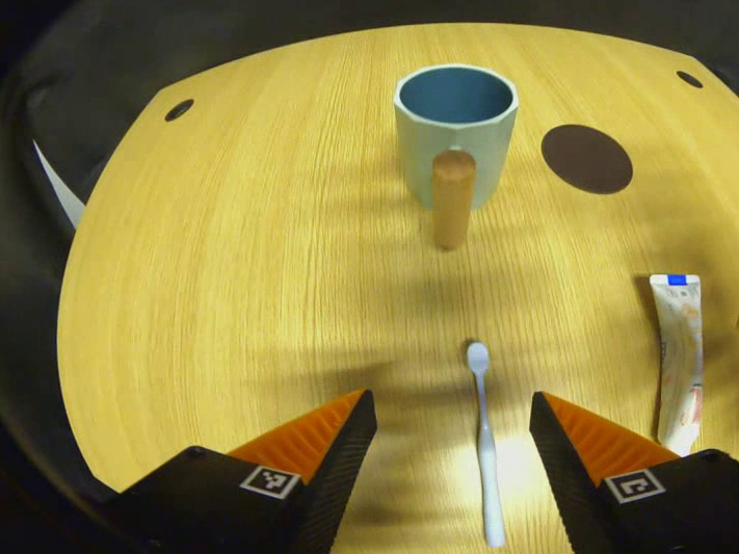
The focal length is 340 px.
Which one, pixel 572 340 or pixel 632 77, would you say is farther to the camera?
pixel 632 77

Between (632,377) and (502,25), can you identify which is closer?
(632,377)

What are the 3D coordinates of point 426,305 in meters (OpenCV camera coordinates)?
(0.038, 0.022, 0.223)

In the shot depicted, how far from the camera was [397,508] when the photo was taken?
0.176m

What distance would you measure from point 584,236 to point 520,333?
10.2 centimetres

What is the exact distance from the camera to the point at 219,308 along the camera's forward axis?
0.259 meters

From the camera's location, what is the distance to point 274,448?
0.314 feet

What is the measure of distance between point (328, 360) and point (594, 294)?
0.195 meters

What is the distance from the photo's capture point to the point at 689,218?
194mm

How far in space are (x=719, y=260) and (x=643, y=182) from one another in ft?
0.380

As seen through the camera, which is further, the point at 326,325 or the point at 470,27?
the point at 470,27

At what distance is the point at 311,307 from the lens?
0.240 meters

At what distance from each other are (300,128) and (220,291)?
202 mm

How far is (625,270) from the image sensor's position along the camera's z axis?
0.195m

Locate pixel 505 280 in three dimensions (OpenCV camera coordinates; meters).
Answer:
(0.094, 0.003, 0.216)

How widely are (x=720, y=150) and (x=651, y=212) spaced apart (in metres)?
0.214

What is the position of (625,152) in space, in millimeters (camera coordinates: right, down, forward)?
(241, -140, 230)

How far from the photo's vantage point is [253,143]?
32.5cm

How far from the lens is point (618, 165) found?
0.226m

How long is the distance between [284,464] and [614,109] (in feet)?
1.445

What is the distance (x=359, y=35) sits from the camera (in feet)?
1.277
